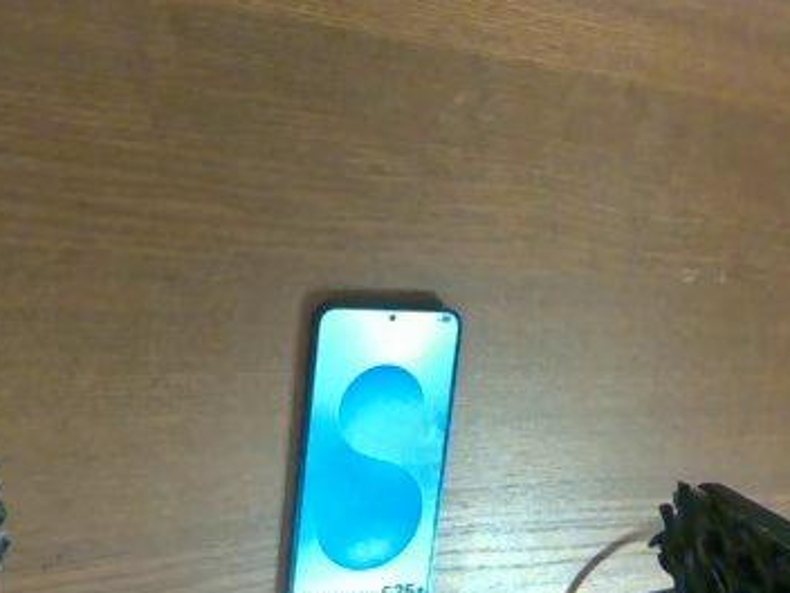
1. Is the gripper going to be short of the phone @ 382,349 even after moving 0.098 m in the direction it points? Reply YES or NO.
YES.
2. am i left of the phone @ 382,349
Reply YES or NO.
YES.
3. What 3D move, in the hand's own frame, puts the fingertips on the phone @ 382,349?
Right: 0.017 m, down: 0.116 m, forward: 0.218 m.
